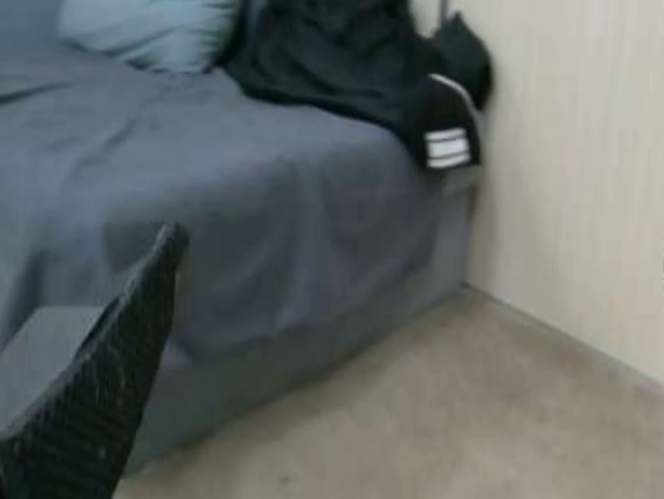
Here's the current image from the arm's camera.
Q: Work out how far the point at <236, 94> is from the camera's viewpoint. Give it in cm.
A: 104.3 cm
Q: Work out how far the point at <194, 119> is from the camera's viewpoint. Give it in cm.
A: 86.9 cm
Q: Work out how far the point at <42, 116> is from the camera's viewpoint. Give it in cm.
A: 84.3 cm
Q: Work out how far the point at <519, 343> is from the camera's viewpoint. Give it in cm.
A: 95.6 cm
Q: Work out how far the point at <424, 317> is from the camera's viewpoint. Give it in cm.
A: 103.7 cm
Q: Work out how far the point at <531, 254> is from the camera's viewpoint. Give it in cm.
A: 100.5 cm
